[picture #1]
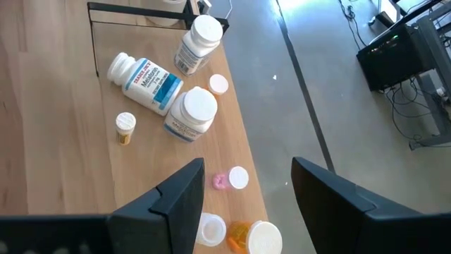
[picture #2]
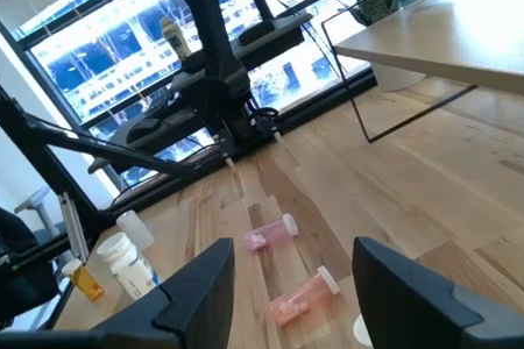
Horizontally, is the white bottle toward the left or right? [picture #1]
left
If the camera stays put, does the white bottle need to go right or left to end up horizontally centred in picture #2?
right
